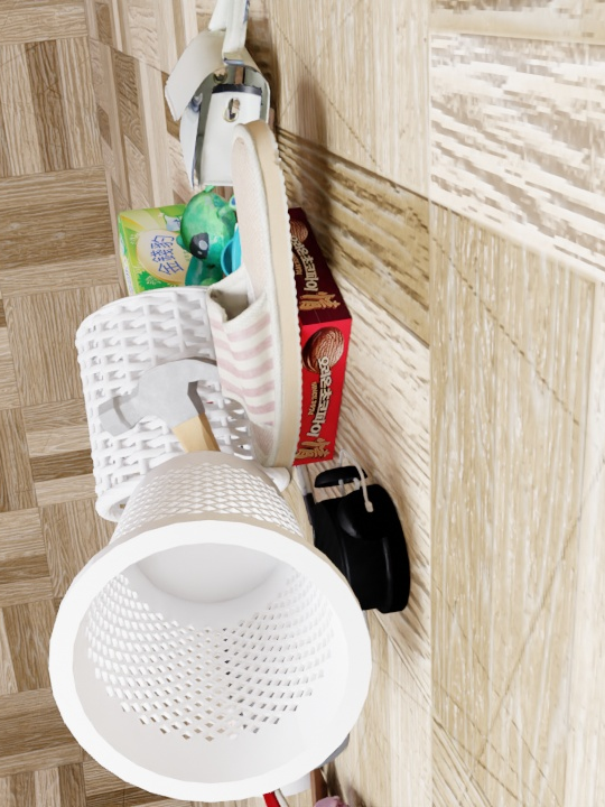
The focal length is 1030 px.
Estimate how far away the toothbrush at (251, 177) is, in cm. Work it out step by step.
Opposite edges: (254, 120), (254, 220)
Physical size parallel to the image plane: about 8.9 cm
Apparent size = 220 - 120 = 100 px
Distance from the camera = focal length * physical size / apparent size = 1030 * 8.9 / 100 = 91.7 cm
